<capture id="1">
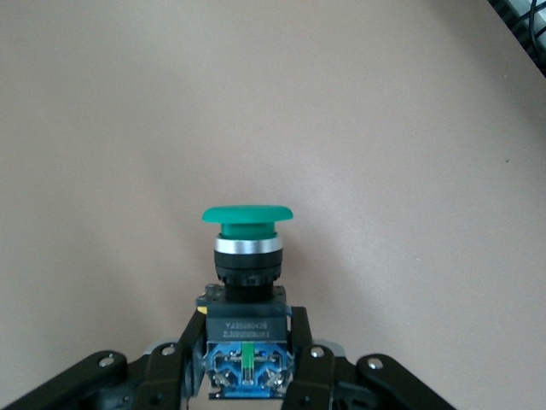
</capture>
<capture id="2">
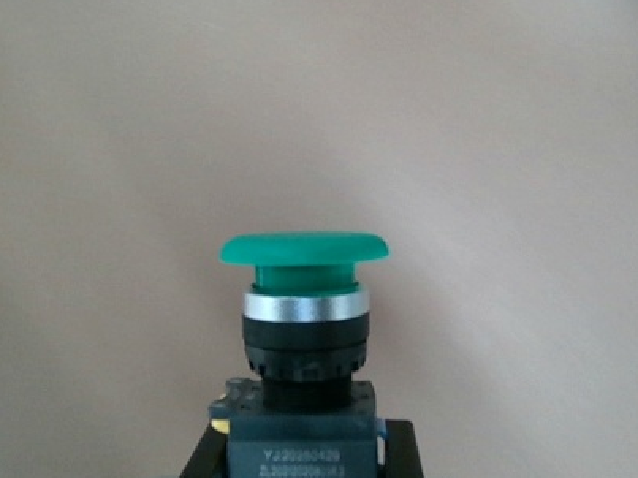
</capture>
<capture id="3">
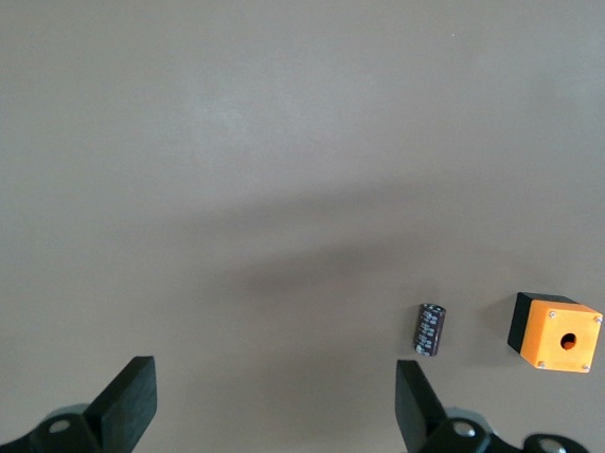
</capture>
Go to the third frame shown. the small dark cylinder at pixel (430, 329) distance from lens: 52.6cm
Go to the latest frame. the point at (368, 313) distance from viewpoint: 54.1cm
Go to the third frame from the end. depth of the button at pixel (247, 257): 12.8cm
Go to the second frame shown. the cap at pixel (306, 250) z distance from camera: 12.6cm
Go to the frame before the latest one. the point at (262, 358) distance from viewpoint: 13.2cm
